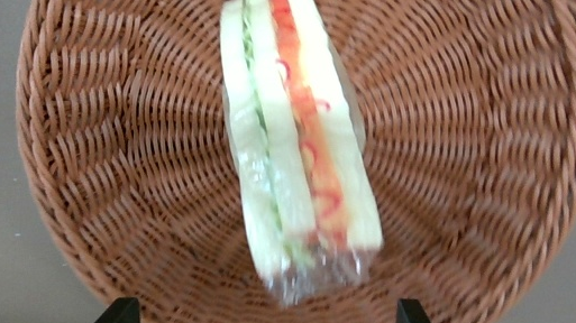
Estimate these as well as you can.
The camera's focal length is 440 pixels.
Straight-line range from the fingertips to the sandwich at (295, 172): 0.05 m.
